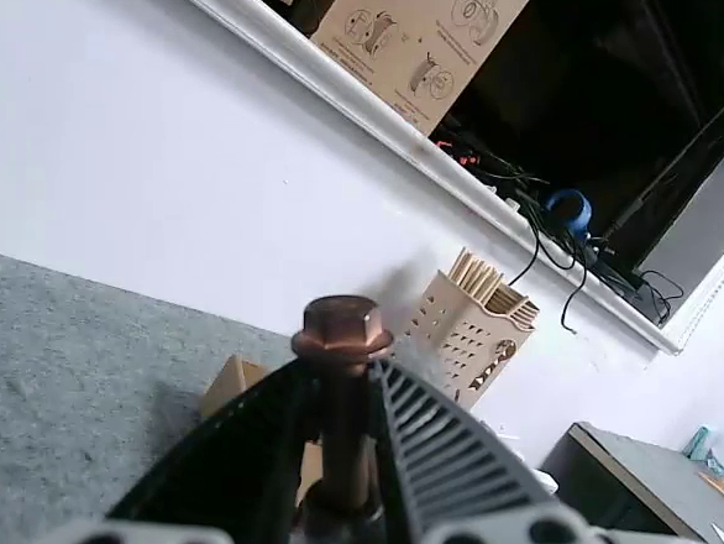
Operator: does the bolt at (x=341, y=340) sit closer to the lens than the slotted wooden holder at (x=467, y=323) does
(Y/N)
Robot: Y
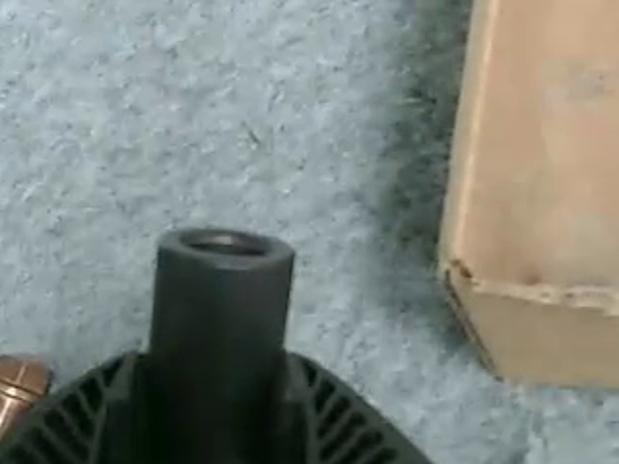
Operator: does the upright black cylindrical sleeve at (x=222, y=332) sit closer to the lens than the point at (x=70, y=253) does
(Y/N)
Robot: Y
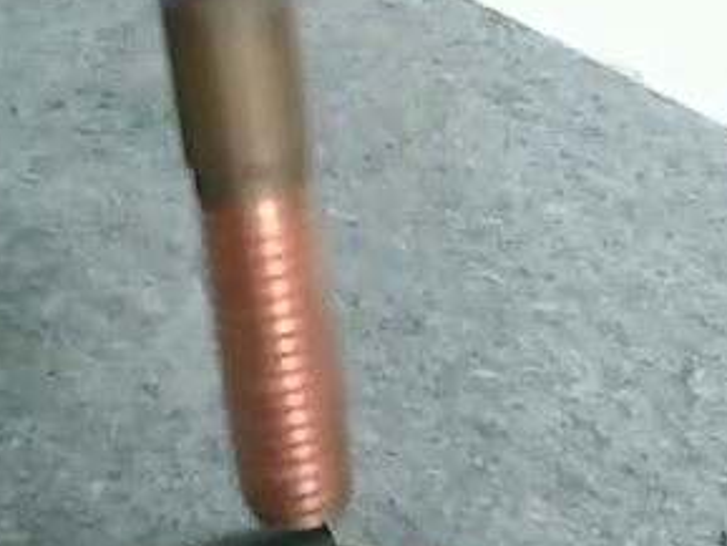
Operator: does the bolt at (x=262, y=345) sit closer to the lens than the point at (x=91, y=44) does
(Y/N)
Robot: Y
